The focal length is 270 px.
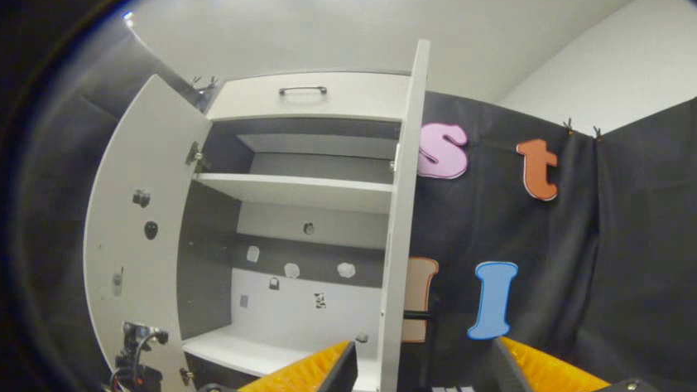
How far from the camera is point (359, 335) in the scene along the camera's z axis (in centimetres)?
66.2

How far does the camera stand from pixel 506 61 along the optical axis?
1.46m

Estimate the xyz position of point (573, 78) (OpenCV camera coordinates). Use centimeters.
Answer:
(120.1, -87.6, 98.5)

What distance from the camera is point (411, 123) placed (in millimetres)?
250

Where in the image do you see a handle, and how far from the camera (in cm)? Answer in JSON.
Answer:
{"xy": [304, 90], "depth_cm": 56.8}

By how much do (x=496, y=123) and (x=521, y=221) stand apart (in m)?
0.42

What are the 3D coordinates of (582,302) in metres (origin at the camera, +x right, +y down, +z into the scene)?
(0.784, 0.401, 0.563)

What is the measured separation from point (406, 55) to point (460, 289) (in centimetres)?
175.7

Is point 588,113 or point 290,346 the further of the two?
point 588,113

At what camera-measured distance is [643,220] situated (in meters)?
0.42

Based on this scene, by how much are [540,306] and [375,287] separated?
55.6 centimetres

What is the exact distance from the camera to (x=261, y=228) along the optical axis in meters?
0.79

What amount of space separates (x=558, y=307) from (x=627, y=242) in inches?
13.94

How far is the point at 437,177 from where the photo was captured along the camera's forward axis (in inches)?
31.24

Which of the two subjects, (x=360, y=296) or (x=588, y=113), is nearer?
(x=360, y=296)

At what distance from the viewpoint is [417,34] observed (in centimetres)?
143.4

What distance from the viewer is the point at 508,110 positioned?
2.736ft
